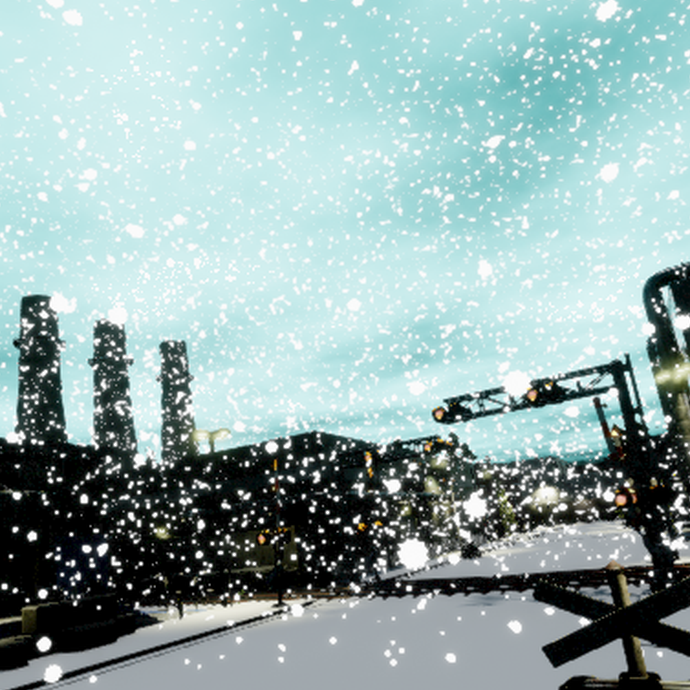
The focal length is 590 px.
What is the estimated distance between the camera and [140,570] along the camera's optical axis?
4193 centimetres

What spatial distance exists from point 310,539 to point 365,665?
2361cm

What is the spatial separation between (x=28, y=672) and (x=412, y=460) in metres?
47.8

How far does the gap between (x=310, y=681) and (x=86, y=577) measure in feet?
85.7

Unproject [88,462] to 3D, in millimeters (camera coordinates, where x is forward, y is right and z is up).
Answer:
(36725, -17255, -8001)

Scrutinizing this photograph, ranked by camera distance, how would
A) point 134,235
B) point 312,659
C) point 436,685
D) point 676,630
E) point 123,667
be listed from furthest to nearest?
point 123,667 > point 312,659 > point 436,685 > point 134,235 > point 676,630

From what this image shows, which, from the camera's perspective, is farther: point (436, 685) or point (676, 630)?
point (436, 685)

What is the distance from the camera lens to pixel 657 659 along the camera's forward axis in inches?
548

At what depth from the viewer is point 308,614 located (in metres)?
27.0

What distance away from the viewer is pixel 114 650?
1966cm

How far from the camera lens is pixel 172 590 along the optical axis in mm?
40051

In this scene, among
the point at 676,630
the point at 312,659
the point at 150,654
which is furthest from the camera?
the point at 150,654

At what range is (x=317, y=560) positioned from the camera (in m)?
38.2

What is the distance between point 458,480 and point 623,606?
7374 cm

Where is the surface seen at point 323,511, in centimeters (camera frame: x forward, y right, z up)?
(4139, -179, -1231)

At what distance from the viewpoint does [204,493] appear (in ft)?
152

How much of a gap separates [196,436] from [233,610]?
1003 cm

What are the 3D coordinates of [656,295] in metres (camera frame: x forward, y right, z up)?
(36.55, 17.45, 2.43)

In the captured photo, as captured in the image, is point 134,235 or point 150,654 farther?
point 150,654

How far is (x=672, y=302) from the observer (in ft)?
127

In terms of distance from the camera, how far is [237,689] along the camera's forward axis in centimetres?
1396

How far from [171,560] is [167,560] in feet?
1.19

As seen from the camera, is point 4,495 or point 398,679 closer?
point 398,679
